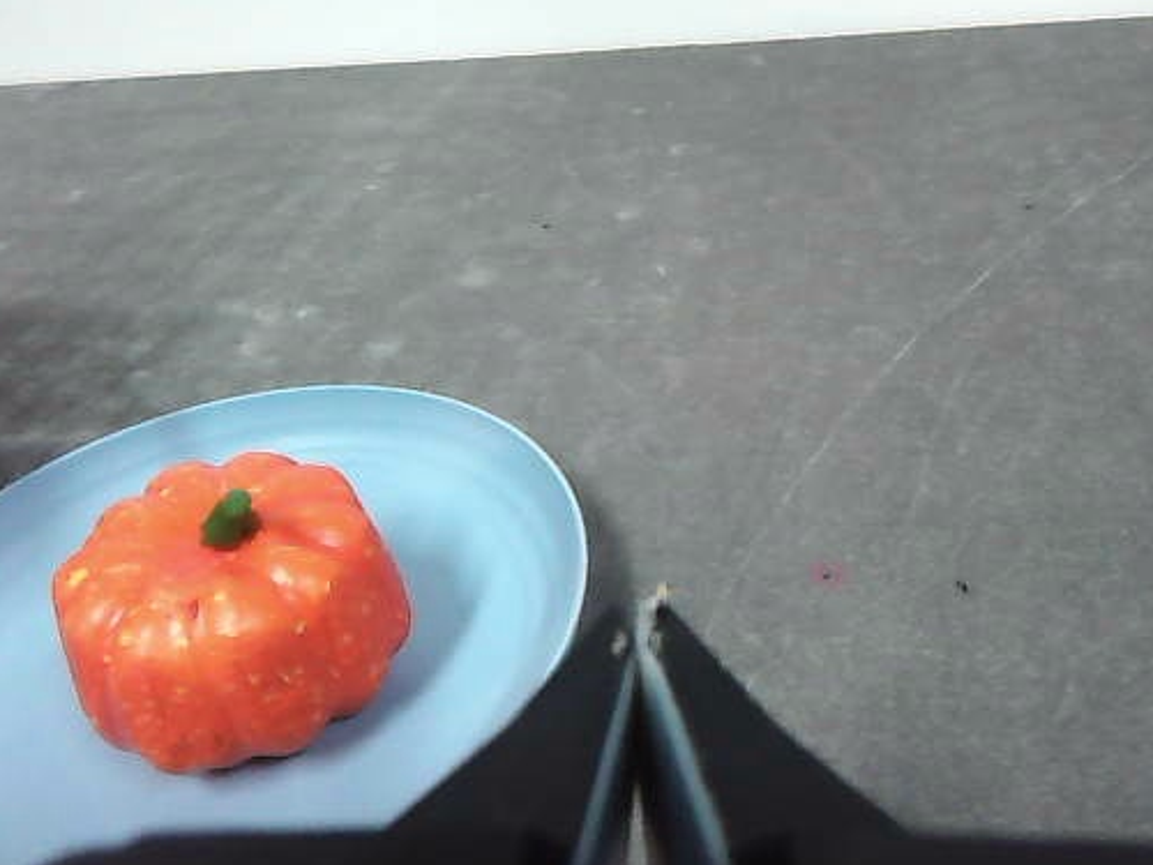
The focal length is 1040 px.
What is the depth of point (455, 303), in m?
0.451
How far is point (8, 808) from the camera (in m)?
0.255
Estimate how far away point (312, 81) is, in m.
0.741
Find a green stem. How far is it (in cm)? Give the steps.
Position in the image: (229, 524)
Edge pixels: (209, 545), (249, 504)
Size in pixels = √((249 − 209)² + (545 − 504)²) = 57 px
Actual size ≈ 1.3 cm
Distance from the camera = focal length × actual size ÷ size in pixels = 1040 × 1.3 ÷ 57 = 23.7 cm
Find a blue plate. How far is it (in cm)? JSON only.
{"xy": [3, 778], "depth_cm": 26.2}
